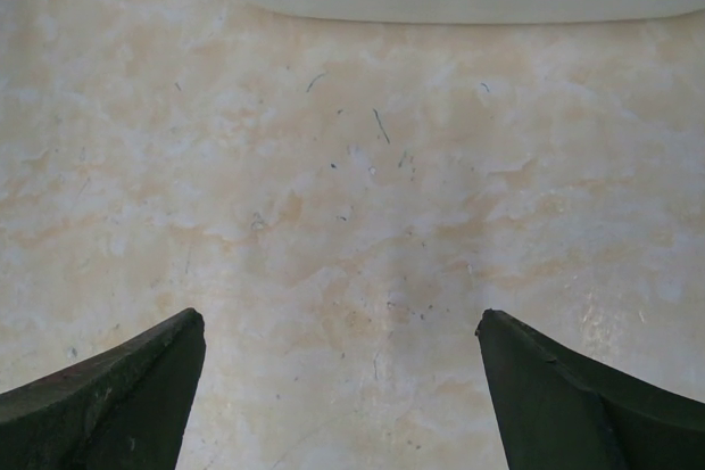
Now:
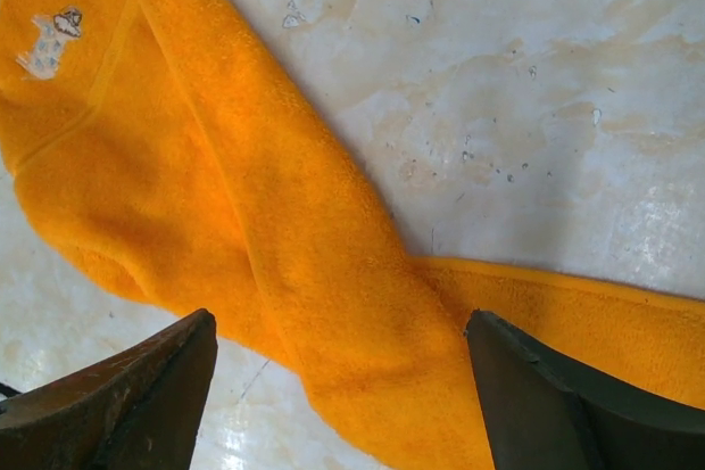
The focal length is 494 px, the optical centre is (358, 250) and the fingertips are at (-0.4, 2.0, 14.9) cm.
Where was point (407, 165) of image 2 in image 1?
[350, 316]
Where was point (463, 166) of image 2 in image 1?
[389, 312]
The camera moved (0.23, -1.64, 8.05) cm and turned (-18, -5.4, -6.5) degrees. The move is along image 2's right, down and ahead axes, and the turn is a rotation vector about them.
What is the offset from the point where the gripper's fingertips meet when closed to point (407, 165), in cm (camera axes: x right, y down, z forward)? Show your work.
In image 1: (350, 316)
Lens distortion: small
Corrected for the turn = (350, 316) rotated by (18, 5.4, 6.5) degrees = (398, 161)
Parallax in x = 398 - 407 = -9 px, too small to triangulate
Estimated depth: about 21.9 cm
Right of the camera = (x - centre x) * depth / focal length = (407 - 358) * 21.9 / 494 = 2.2 cm
Down from the camera = (y - centre y) * depth / focal length = (165 - 250) * 21.9 / 494 = -3.8 cm
Offset = (right, down, depth) - fingertips = (2.2, -3.8, 21.9) - (-0.4, 2.0, 14.9) = (2.6, -5.8, 7.0) cm
Between the fingers? no
